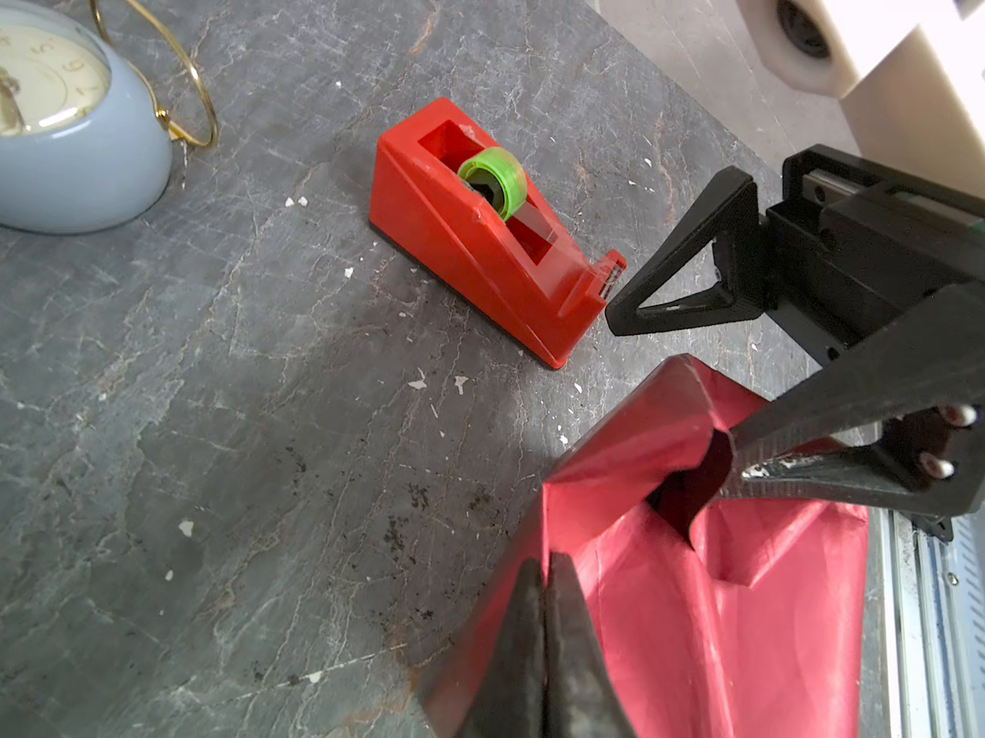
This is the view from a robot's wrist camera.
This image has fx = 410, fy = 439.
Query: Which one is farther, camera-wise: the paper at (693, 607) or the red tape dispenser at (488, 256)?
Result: red tape dispenser
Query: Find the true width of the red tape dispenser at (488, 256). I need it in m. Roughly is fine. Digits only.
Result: 0.08
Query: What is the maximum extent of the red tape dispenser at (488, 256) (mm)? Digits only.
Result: 142
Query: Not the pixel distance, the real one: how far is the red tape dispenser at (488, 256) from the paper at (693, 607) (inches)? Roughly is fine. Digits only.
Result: 7
